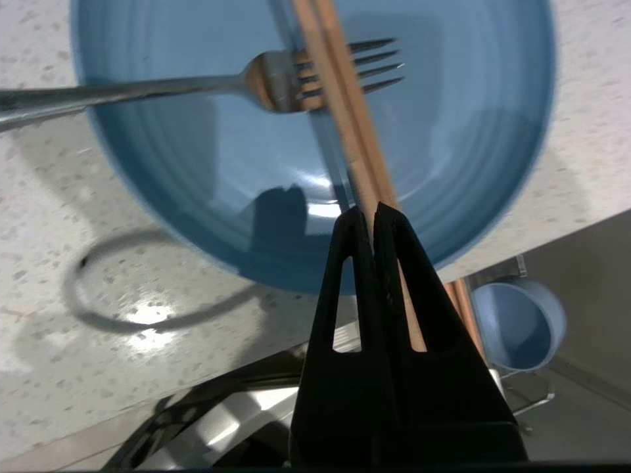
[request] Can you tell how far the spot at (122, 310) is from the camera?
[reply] The estimated depth of the spot at (122, 310) from the camera is 7.6 inches.
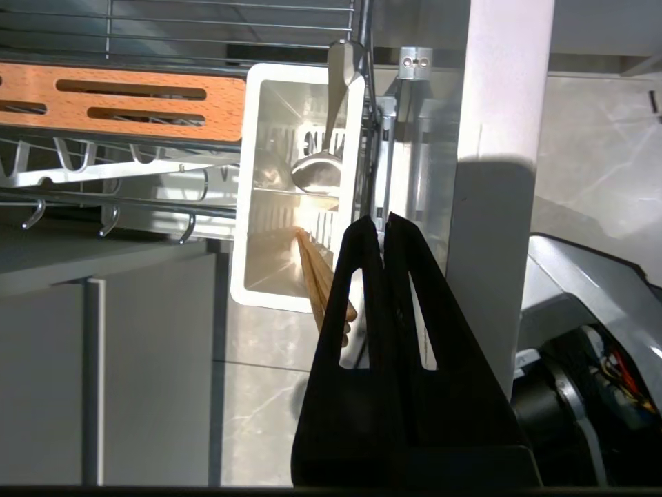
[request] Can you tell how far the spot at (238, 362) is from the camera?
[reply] The estimated depth of the spot at (238, 362) from the camera is 36.0 inches.
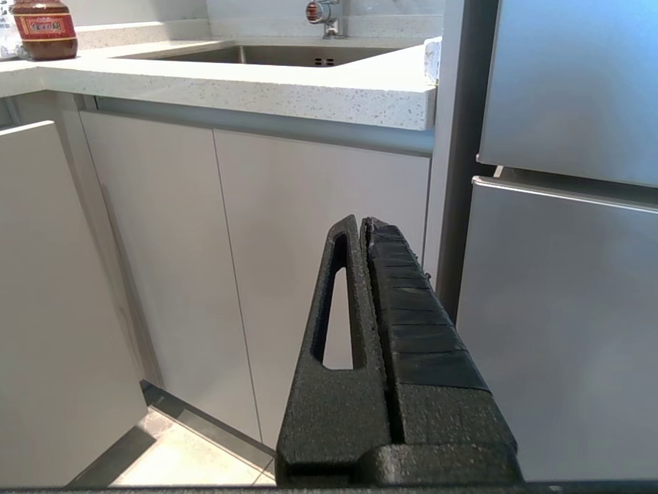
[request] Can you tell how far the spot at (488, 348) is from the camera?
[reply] The estimated depth of the spot at (488, 348) from the camera is 16.8 inches.
